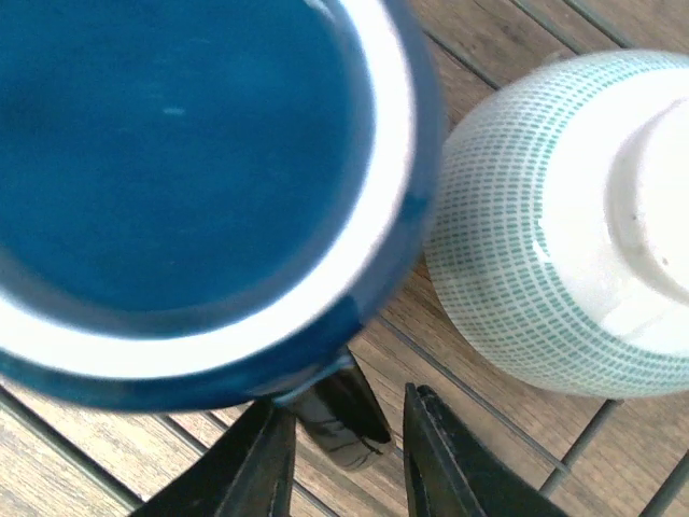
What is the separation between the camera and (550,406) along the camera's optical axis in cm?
16.5

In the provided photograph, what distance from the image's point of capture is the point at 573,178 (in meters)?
0.092

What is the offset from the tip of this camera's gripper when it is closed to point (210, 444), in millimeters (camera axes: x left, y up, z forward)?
(51, -35, 61)

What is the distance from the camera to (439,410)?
77 mm

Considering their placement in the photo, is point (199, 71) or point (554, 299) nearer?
point (199, 71)

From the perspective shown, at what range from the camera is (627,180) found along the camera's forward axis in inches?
3.27

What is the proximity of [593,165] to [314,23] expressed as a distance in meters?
0.066

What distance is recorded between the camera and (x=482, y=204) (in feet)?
0.346

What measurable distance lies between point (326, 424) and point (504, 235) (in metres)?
0.061

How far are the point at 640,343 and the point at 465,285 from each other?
4.2cm

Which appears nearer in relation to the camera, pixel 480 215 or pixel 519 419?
pixel 480 215

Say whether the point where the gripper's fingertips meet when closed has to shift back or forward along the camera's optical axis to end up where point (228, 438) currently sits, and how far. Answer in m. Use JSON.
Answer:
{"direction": "back", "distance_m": 0.029}

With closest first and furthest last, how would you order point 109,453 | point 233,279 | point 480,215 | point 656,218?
point 233,279 → point 656,218 → point 480,215 → point 109,453

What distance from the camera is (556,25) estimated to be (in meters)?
0.169

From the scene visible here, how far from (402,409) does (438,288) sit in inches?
2.41

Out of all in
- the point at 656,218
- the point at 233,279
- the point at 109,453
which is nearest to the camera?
the point at 233,279

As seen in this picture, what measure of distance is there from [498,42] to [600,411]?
0.154 m

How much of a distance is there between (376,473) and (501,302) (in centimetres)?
9.3

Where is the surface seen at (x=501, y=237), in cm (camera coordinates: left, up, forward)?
(-3.9, 0.5, 10.3)

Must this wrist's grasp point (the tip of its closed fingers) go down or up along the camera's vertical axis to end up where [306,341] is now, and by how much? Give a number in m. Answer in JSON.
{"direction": "up", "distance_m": 0.023}

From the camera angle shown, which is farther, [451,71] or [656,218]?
[451,71]

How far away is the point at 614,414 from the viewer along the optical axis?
0.167 meters

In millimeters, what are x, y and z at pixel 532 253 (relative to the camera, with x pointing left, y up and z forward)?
(-45, 1, 99)

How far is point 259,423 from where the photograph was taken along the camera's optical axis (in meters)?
0.072

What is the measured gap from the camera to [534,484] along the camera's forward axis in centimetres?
16.4

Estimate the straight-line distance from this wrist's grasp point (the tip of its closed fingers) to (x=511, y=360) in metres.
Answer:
0.050

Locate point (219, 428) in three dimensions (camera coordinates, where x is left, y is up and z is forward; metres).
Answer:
(0.046, -0.064, 0.157)
